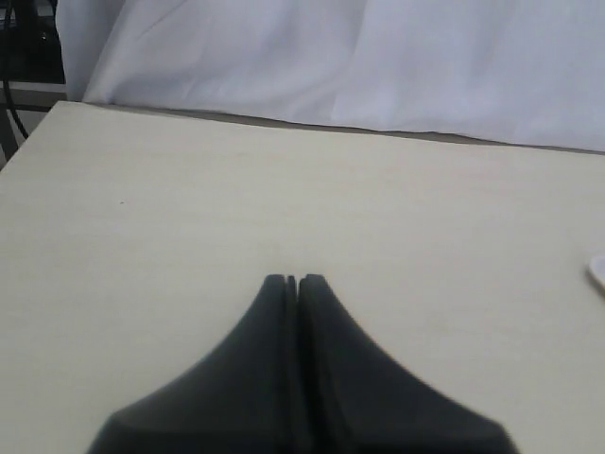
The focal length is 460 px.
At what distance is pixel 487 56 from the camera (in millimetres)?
623

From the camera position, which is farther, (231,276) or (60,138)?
(60,138)

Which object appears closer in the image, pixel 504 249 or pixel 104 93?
pixel 504 249

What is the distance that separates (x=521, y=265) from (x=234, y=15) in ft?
1.403

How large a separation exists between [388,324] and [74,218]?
30.1cm

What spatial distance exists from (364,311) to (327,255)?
0.073m

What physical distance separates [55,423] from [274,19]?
1.586ft

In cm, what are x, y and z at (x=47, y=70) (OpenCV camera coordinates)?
(-36.7, -19.6, 68.1)

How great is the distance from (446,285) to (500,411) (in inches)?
4.87

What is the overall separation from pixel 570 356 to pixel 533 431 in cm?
8.9

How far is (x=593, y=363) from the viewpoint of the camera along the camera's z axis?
367mm

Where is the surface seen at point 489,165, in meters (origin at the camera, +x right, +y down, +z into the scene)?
(0.259, -0.056, 0.644)

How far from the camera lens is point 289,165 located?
575 mm

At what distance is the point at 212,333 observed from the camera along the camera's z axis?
0.346m

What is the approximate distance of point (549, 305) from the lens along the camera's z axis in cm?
41.7

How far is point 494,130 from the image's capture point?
2.227ft

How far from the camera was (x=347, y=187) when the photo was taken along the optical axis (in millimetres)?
549

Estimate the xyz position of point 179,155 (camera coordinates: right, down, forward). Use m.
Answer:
(-0.147, -0.061, 0.561)

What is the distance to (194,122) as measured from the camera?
64.4 cm

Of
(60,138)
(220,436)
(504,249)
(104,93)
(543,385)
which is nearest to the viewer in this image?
(220,436)

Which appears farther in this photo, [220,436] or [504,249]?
[504,249]

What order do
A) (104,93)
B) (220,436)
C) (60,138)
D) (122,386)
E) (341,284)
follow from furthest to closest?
(104,93), (60,138), (341,284), (122,386), (220,436)

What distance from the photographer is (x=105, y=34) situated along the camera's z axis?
0.585m
